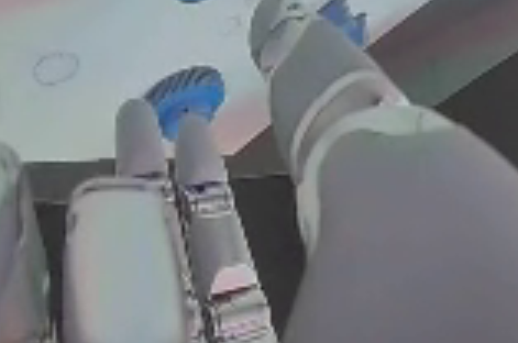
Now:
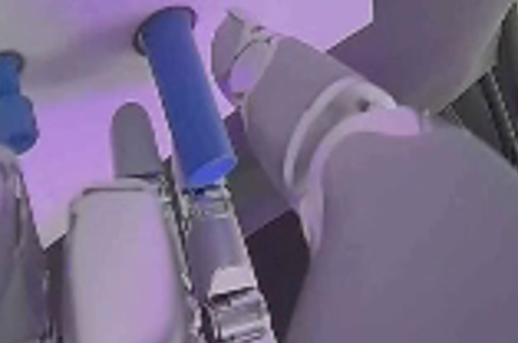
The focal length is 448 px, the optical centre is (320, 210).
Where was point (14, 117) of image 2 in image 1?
out of view
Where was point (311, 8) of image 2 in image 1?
out of view
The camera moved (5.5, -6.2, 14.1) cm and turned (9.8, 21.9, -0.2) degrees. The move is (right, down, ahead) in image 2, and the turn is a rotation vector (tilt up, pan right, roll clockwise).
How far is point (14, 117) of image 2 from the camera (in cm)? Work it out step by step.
In image 1: out of view, so can't triangulate
Depth: about 9.8 cm
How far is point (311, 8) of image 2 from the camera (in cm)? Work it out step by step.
In image 1: out of view, so can't triangulate
Depth: about 18.9 cm
